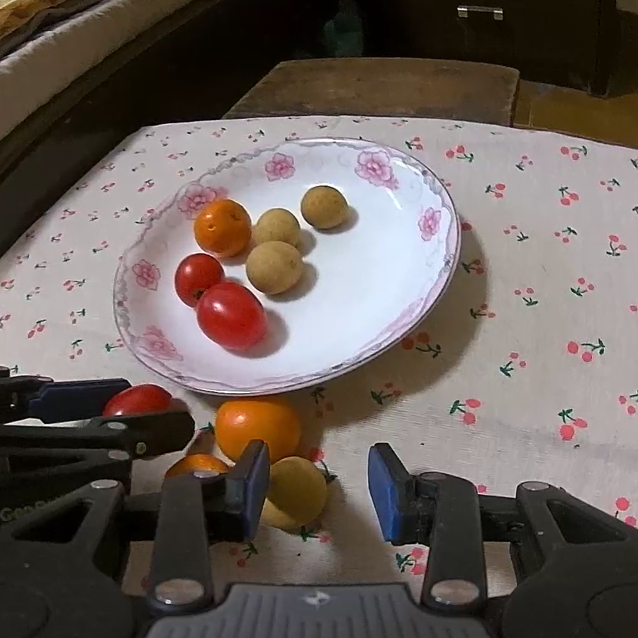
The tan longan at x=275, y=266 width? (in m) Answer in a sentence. The span of the tan longan at x=275, y=266 from edge to edge is 0.030 m.
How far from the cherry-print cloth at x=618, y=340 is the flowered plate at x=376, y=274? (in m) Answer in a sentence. A string stretched from the flowered plate at x=376, y=274 to the cherry-print cloth at x=618, y=340 would measure 0.129 m.
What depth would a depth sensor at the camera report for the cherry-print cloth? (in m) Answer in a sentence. Measured from the camera, the cherry-print cloth is 0.194 m away.
